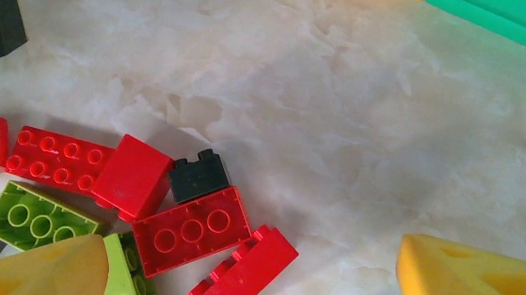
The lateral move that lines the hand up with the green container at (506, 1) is 15.2 centimetres right.
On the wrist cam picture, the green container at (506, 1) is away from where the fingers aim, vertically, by 3.8 centimetres up.
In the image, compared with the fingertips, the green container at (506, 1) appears higher.
